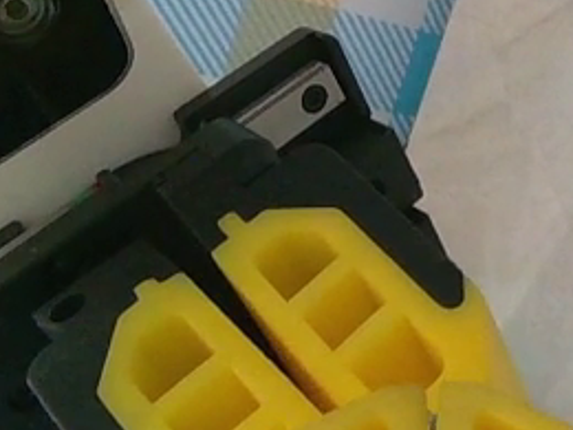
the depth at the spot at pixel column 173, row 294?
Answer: 5.3 in.
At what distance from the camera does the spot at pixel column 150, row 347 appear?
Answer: 5.1 in.
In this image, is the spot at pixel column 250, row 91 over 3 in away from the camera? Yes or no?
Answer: Yes.
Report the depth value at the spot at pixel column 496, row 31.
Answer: 26.0 in.
